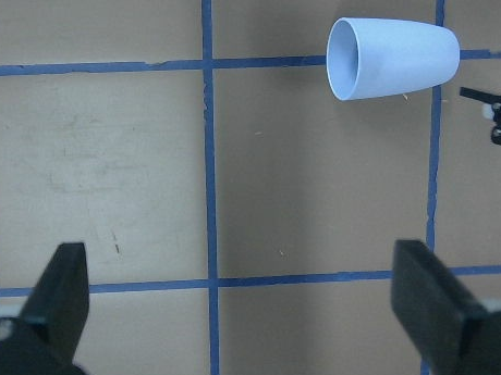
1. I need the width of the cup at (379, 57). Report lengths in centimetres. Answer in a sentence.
The breadth of the cup at (379, 57) is about 6.8 centimetres.
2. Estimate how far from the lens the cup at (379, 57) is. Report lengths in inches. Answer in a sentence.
Looking through the camera, the cup at (379, 57) is about 17.6 inches away.
